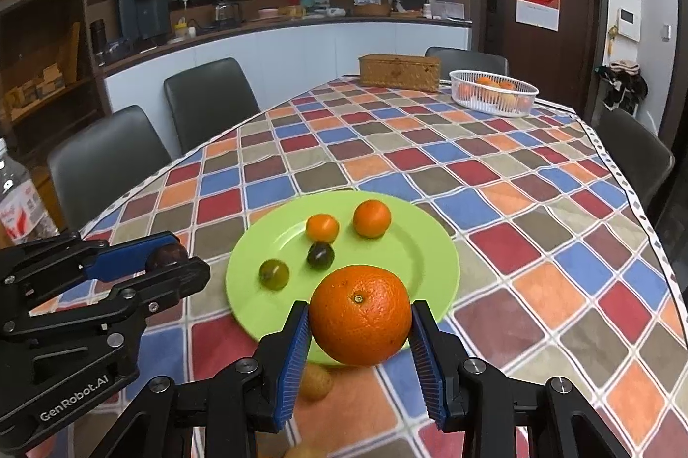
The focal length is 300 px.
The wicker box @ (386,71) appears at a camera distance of 0.858 m.
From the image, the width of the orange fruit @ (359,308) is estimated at 0.037 m.
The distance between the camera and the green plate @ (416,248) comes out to 0.300 m.
